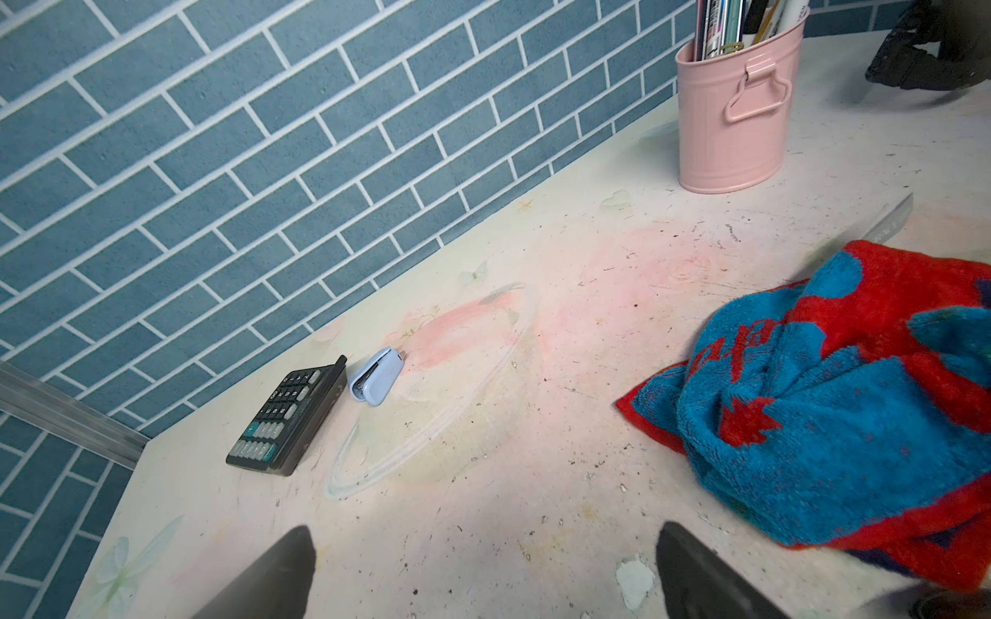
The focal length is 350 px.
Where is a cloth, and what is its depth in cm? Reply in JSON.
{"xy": [824, 409], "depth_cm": 15.2}
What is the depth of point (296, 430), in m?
0.324
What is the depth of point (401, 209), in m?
0.516
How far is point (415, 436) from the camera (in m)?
0.302
